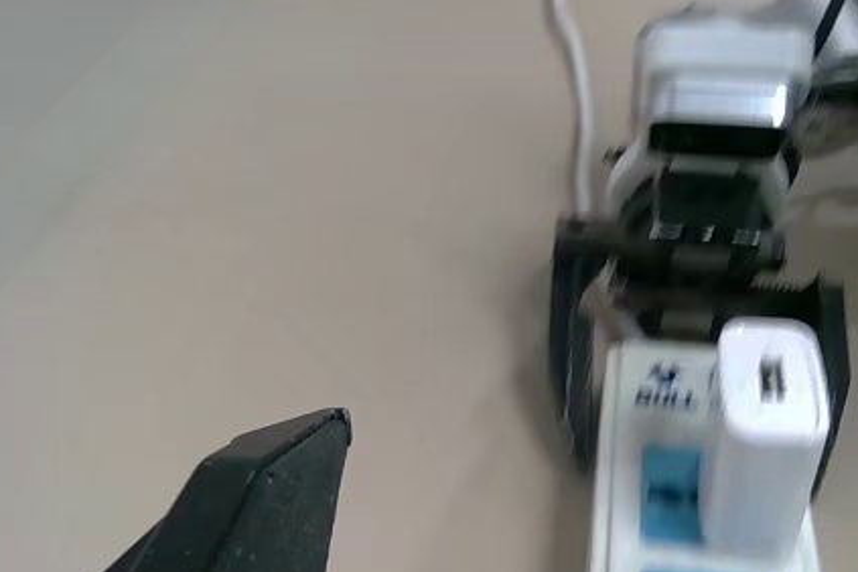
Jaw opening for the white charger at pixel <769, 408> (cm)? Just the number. 2.4
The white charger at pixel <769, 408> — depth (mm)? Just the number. 174
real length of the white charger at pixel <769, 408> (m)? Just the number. 0.057
